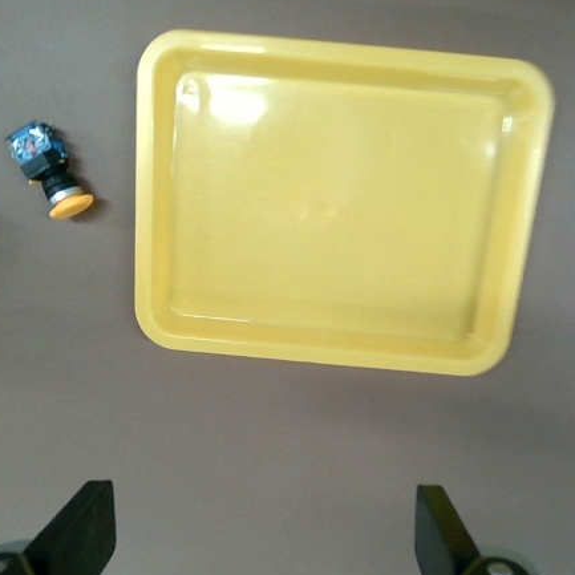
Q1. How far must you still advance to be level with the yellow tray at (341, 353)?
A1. Looks like 30 cm.

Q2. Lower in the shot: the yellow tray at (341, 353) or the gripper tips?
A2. The gripper tips are lower in the shot.

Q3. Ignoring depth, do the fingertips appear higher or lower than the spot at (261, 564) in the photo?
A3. The fingertips are higher in the photo.

